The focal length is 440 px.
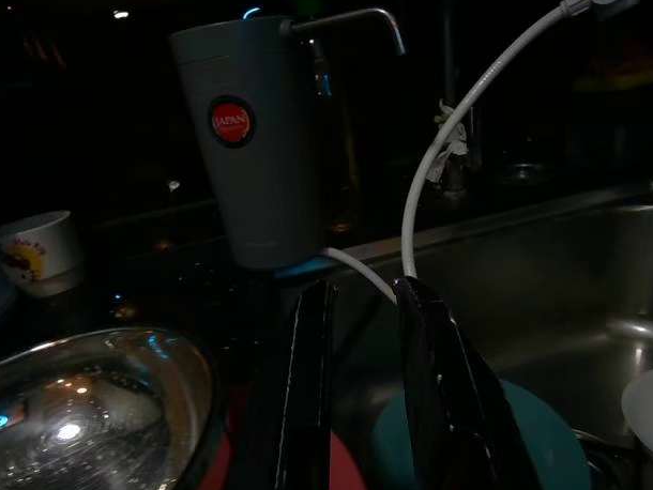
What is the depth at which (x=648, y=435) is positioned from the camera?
1.350ft

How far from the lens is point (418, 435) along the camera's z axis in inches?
2.93

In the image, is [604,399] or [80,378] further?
[604,399]

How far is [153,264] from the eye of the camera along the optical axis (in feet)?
1.724

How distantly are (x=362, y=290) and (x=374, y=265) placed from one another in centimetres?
3.4

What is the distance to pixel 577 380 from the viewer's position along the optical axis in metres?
0.514

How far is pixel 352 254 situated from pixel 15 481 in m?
0.359

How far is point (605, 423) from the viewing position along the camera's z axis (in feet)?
1.514

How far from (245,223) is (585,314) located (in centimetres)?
44.8

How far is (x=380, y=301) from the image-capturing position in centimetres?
48.7

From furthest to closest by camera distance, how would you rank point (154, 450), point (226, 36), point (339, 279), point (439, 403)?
point (339, 279)
point (226, 36)
point (154, 450)
point (439, 403)

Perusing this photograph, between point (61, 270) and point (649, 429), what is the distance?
64.5 cm

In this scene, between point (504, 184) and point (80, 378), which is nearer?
point (80, 378)

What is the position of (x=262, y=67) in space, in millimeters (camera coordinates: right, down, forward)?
(-58, -160, 385)

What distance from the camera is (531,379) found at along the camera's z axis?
1.717 feet

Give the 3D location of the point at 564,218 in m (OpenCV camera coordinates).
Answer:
(0.286, -0.032, 0.511)

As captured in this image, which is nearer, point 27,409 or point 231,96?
point 27,409

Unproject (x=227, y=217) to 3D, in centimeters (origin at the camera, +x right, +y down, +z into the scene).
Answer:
(-10.4, -2.9, 45.0)

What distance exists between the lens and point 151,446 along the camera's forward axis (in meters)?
0.200

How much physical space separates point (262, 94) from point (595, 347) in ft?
1.669

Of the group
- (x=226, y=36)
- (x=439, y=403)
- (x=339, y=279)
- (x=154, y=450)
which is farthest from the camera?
(x=339, y=279)

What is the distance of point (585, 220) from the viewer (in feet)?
1.682

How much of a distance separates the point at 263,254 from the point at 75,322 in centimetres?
19.5
